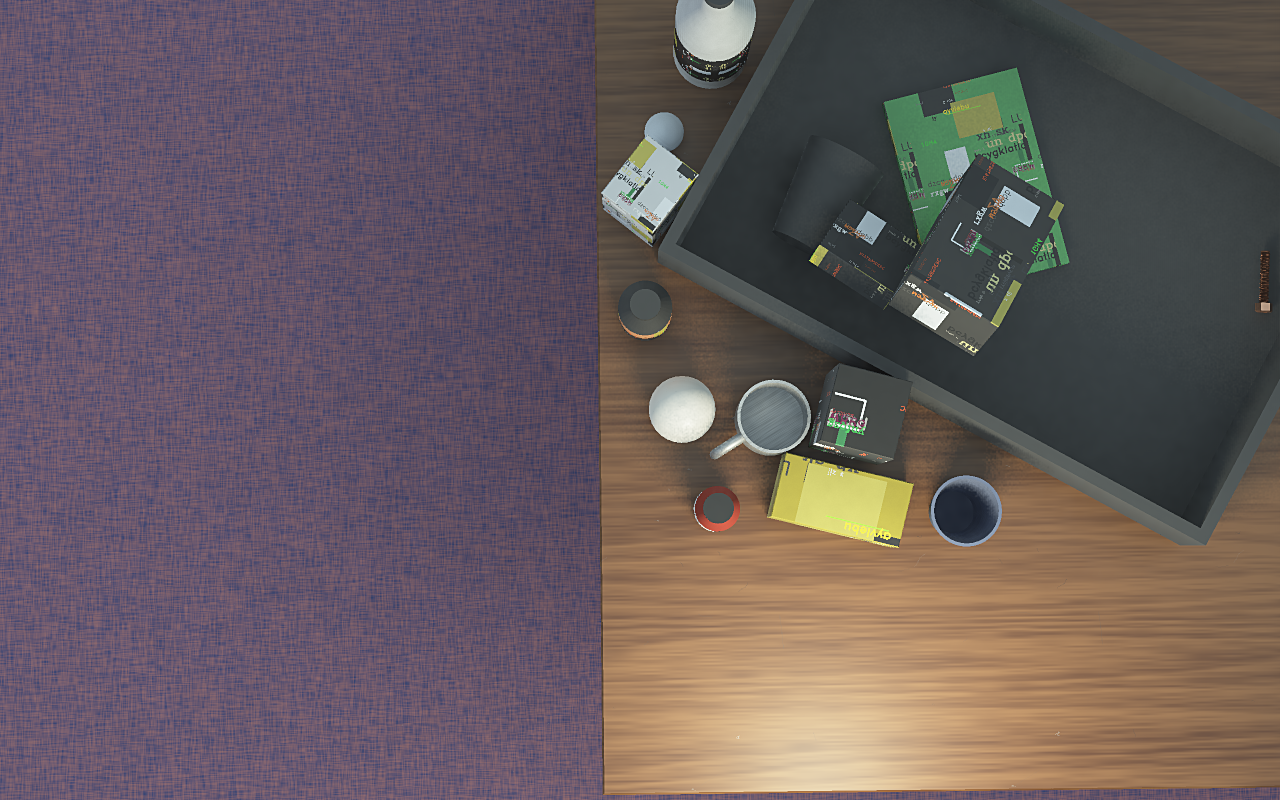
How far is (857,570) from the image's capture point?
2.583 m

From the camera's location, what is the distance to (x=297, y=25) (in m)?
3.400

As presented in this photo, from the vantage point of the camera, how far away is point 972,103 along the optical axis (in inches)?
102.11

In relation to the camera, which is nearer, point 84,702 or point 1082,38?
point 1082,38

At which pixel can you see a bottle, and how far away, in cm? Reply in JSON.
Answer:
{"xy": [645, 310], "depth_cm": 248.4}

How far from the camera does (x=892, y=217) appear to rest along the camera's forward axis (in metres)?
2.600

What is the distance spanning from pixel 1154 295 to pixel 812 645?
1.627ft

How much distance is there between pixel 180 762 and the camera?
3.347 m

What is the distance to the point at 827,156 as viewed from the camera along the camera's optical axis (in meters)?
2.524

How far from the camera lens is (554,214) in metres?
3.386

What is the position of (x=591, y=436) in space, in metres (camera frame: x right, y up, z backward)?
(-0.064, -0.048, -3.370)

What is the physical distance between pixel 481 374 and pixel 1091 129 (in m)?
1.048

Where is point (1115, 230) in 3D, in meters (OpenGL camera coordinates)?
(0.483, 0.172, -2.599)

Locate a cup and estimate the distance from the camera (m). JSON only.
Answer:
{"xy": [965, 511], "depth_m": 2.582}

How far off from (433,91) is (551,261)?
0.276 meters

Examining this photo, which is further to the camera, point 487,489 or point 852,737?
point 487,489

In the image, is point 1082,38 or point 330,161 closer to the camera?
point 1082,38

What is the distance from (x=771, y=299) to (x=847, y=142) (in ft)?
0.734

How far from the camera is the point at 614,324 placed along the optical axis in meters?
2.597
